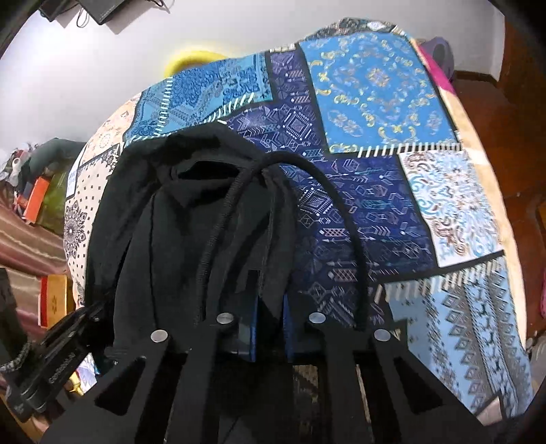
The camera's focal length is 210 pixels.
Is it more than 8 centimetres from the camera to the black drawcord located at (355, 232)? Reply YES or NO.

YES

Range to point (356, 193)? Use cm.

18.5

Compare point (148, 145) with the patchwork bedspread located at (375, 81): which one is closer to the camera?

point (148, 145)

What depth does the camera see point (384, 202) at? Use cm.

17.6

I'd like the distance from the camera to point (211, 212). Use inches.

5.6

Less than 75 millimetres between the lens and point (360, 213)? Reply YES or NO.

NO

